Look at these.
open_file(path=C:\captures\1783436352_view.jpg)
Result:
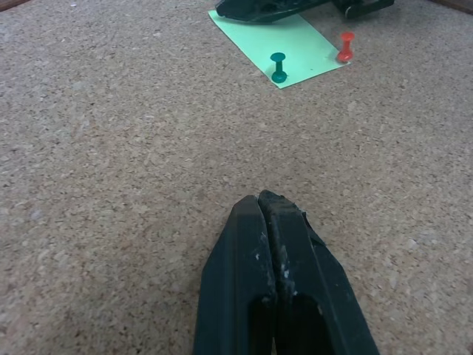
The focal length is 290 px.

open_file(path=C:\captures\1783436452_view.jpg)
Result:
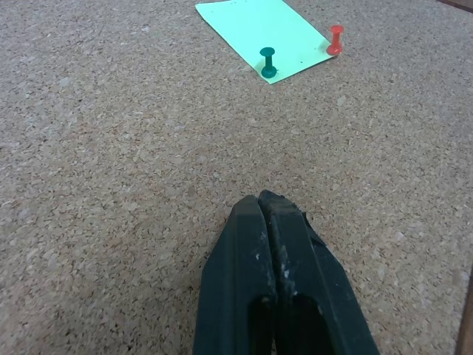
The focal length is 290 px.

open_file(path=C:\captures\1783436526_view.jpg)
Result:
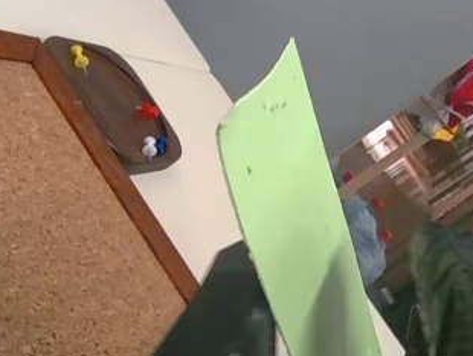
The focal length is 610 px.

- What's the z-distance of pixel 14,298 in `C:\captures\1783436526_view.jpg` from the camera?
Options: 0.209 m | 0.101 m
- 0.209 m
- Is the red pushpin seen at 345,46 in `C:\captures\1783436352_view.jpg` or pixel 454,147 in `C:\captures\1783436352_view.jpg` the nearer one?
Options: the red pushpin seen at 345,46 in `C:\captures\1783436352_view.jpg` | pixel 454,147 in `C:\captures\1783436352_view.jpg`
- pixel 454,147 in `C:\captures\1783436352_view.jpg`
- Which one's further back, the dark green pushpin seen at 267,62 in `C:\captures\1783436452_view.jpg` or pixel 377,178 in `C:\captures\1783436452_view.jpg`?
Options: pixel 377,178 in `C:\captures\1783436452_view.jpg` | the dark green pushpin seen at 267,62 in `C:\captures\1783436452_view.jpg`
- the dark green pushpin seen at 267,62 in `C:\captures\1783436452_view.jpg`
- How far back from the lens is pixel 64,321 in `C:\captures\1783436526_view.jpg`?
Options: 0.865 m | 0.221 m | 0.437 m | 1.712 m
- 0.221 m
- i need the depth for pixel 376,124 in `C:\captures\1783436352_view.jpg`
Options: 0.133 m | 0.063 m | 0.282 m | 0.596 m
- 0.133 m
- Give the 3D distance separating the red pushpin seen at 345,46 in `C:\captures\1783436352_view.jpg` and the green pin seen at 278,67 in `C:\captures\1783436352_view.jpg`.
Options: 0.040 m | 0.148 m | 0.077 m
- 0.040 m
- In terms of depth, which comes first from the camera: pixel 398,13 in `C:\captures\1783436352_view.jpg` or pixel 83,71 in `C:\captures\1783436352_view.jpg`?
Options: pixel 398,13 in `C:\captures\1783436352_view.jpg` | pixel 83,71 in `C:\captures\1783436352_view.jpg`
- pixel 83,71 in `C:\captures\1783436352_view.jpg`
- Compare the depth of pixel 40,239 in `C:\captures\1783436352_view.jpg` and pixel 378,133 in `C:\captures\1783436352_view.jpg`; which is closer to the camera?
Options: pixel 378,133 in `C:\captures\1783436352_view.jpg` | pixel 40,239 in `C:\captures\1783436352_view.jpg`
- pixel 40,239 in `C:\captures\1783436352_view.jpg`
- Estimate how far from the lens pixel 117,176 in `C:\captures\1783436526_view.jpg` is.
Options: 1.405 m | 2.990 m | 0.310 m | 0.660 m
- 0.310 m
